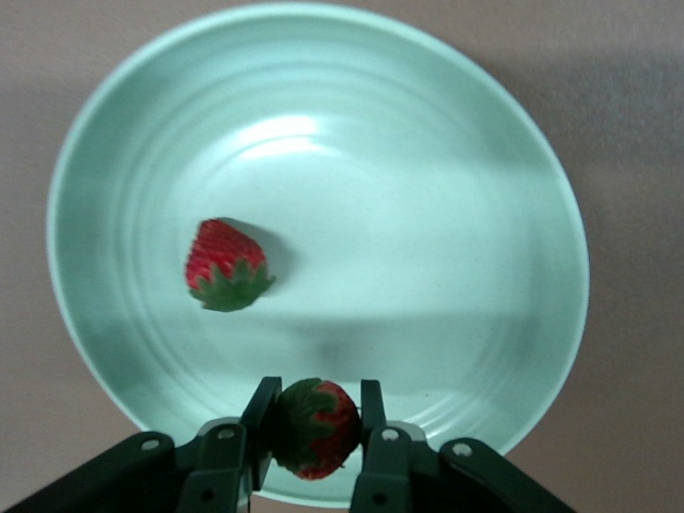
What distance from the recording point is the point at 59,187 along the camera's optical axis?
148 millimetres

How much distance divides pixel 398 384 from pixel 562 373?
0.067 meters

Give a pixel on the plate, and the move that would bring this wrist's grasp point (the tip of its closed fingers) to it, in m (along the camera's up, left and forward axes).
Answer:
(534, 191), offset (0.084, -0.071, -0.033)

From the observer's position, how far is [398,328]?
174 mm

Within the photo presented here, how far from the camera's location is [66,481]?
0.317ft

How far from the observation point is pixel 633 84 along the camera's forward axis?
135 millimetres

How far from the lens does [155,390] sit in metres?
0.191

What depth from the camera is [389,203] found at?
0.512 feet

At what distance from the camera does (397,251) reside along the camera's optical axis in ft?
0.533

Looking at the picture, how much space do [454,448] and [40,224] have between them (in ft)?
0.647

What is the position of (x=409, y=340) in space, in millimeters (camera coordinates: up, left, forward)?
(-33, -27, 175)

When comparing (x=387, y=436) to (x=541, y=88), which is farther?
(x=541, y=88)

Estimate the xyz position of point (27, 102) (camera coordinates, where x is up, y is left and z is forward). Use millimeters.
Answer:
(65, 129, 167)

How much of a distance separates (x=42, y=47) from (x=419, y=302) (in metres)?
0.177

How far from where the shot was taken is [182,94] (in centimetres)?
14.4

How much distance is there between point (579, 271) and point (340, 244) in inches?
3.34

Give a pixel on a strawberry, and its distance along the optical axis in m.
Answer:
(317, 432), 0.127 m

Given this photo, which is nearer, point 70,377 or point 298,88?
point 298,88

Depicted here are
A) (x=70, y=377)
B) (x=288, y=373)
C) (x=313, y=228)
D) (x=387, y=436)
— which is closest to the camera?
(x=387, y=436)
